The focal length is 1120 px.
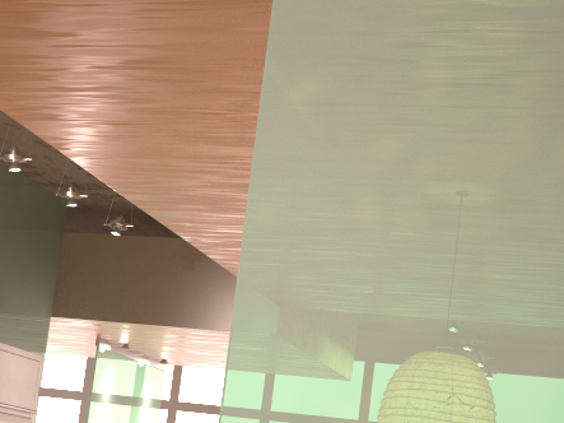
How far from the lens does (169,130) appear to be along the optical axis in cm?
380

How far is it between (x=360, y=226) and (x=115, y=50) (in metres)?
2.00

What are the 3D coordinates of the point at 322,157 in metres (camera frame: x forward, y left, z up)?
(1.35, -0.05, 0.06)

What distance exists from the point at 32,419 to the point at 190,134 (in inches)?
124

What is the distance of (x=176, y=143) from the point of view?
393cm

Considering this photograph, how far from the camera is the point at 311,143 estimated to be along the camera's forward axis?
1.35 metres

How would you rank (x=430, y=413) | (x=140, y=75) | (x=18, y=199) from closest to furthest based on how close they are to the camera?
(x=430, y=413)
(x=140, y=75)
(x=18, y=199)

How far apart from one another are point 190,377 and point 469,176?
10.6 metres

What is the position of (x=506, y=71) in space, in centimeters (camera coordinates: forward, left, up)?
(131, -25, 15)

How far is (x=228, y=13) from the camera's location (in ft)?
9.38

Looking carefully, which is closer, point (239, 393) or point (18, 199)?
point (239, 393)

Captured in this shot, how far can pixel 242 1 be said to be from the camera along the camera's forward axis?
9.14 feet

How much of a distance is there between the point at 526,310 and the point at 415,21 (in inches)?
14.4

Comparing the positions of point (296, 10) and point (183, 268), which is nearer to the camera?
point (296, 10)

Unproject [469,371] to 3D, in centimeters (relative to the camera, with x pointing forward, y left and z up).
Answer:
(123, -21, -17)

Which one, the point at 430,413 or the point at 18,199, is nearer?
the point at 430,413

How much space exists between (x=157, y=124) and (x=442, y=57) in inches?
98.0

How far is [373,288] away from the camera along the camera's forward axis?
1285mm

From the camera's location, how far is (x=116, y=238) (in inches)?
290

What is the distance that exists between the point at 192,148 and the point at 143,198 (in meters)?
0.82

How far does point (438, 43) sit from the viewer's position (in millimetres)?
1344

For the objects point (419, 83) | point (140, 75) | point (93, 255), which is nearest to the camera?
point (419, 83)

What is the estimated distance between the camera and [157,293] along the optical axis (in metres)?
7.18
